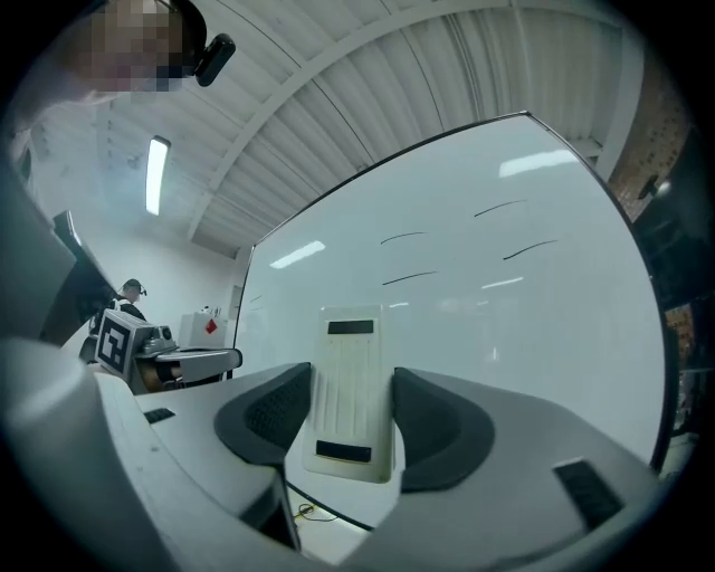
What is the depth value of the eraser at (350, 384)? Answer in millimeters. I'd say 87 millimeters.
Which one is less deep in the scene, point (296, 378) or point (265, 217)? I'd say point (296, 378).
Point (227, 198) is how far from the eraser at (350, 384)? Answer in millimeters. Somewhere around 2399 millimeters.
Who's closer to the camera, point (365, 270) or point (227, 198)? Point (365, 270) is the nearer one.
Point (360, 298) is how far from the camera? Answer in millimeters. 320 millimeters from the camera.
